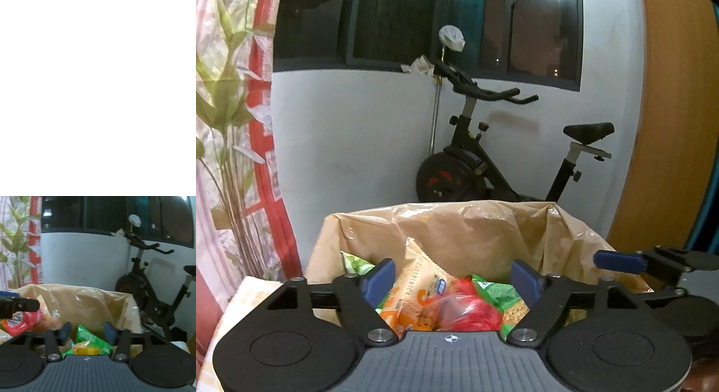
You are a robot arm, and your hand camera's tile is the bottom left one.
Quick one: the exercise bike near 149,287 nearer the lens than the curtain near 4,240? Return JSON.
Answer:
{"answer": false}
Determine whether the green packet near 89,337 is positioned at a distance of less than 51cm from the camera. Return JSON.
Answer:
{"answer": true}
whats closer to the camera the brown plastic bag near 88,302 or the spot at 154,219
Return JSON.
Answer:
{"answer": "brown plastic bag near 88,302"}
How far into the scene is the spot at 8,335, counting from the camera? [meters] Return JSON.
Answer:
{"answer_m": 0.111}
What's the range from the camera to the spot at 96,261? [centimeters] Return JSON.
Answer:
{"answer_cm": 129.4}
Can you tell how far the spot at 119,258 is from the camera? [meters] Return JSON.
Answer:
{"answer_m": 1.455}
